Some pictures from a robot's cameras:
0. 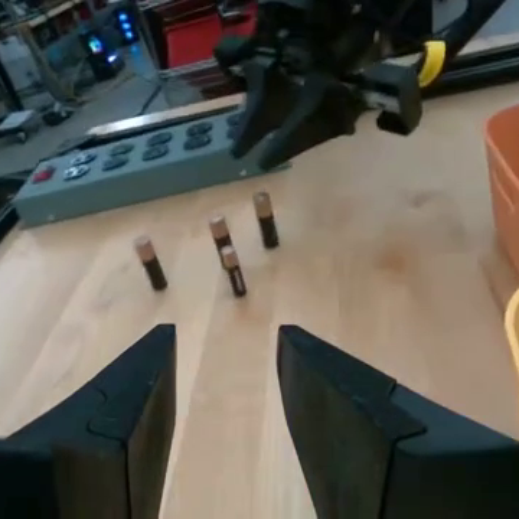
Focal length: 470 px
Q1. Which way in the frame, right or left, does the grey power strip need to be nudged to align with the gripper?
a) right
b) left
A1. a)

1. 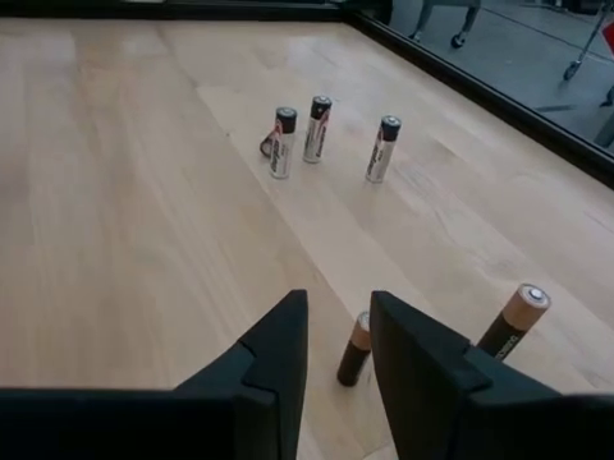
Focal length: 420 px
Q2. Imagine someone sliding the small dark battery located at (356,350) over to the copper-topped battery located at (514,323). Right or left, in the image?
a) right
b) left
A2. a)

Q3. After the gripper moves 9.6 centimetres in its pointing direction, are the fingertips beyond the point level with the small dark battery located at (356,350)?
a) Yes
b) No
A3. a)

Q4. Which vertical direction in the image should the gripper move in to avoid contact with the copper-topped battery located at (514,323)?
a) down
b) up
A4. b)

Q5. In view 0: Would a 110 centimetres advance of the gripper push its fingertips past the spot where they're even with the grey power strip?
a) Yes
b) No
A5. a)

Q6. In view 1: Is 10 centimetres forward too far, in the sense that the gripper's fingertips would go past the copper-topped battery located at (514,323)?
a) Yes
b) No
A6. a)

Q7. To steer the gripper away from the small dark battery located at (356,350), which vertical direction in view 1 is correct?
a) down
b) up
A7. b)

